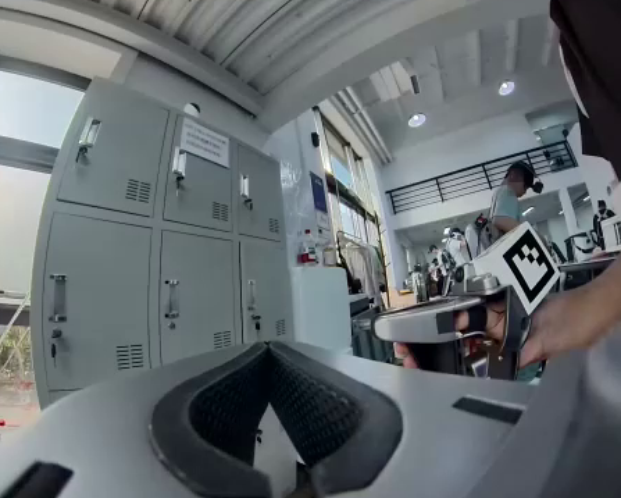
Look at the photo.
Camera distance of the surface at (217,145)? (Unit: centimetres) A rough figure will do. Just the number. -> 72
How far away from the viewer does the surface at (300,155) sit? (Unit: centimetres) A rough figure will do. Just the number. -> 227
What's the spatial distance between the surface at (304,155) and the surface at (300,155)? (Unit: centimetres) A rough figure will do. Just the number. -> 11
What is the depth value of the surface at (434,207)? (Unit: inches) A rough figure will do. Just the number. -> 222
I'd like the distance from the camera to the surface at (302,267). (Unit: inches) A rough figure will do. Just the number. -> 38
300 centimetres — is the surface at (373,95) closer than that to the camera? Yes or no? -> No
